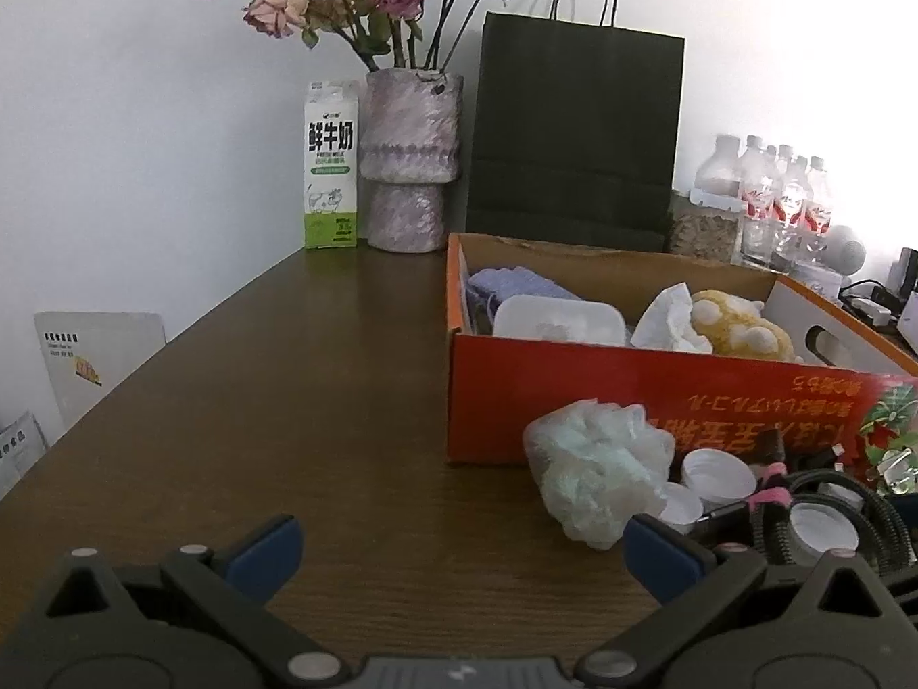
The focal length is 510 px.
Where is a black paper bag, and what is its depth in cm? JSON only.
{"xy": [574, 140], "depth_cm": 55.0}
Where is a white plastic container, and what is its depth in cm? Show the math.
Location: (529, 318)
Endpoints: (495, 314), (625, 326)
Size in pixels = √((625 - 495)² + (326 - 314)²) = 131 px
Real size ≈ 6.4 cm
Distance from the camera = focal length × real size / size in pixels = 510 × 6.4 / 131 = 24.9 cm
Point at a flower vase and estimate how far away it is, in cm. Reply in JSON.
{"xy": [409, 147], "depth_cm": 56.0}
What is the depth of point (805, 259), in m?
0.614
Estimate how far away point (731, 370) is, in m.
0.223
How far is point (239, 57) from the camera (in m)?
0.606
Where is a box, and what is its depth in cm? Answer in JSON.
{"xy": [856, 382], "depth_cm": 22.8}
